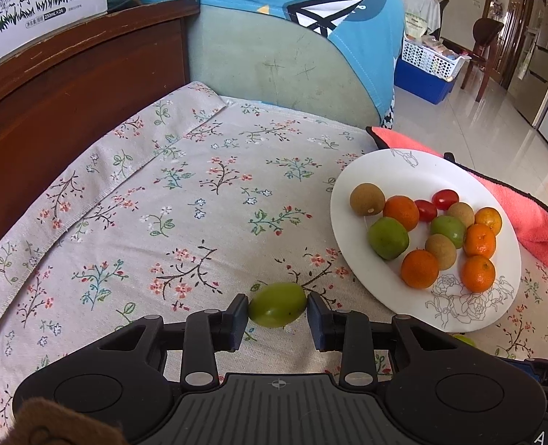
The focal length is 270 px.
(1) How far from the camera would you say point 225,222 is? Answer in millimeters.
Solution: 229 mm
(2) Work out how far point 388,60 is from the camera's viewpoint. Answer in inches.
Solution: 11.6 in
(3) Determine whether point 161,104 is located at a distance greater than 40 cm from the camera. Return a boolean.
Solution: False
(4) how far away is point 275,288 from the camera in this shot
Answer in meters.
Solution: 0.143 m
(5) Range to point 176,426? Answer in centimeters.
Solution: 4.2 cm
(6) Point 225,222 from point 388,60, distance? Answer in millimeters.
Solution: 297 mm
